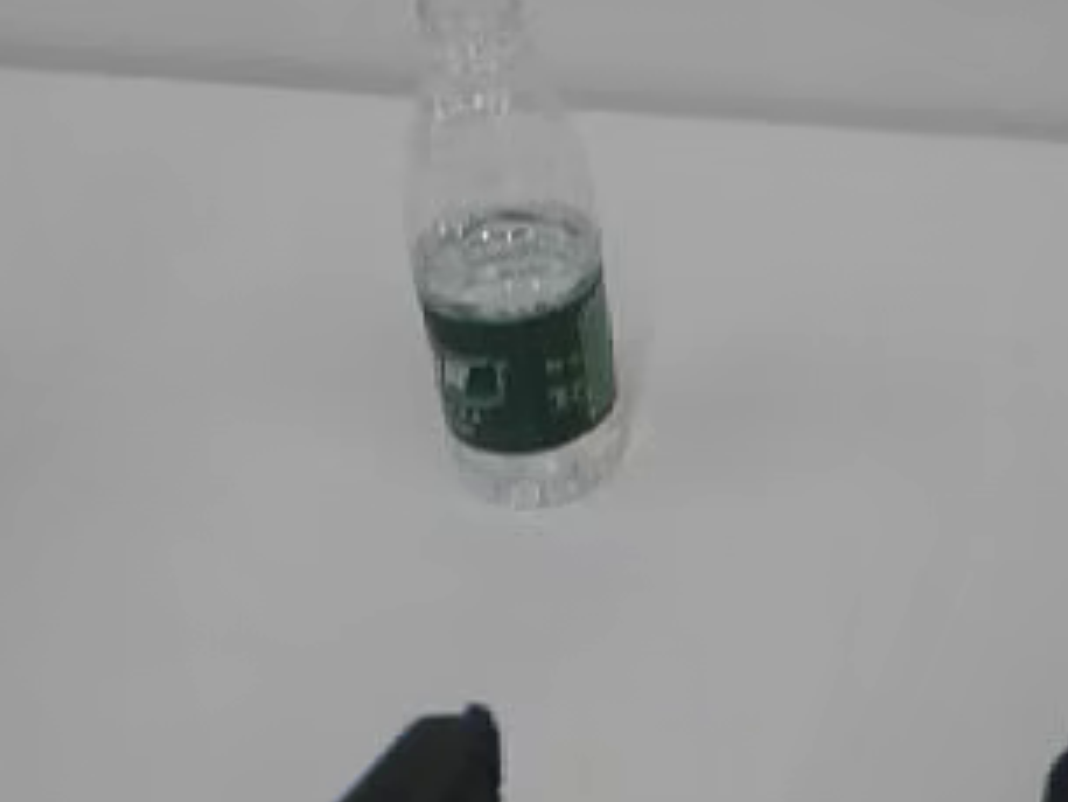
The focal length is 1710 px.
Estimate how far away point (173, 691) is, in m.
0.512
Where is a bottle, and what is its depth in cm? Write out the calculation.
Position in the image: (505, 243)
Edges: (410, 252), (598, 230)
Apparent size = √((598 − 410)² + (252 − 230)²) = 189 px
True size ≈ 5.8 cm
Distance from the camera = focal length × true size ÷ apparent size = 1710 × 5.8 ÷ 189 = 52.5 cm
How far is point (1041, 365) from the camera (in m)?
0.638
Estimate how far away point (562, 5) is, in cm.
75.4
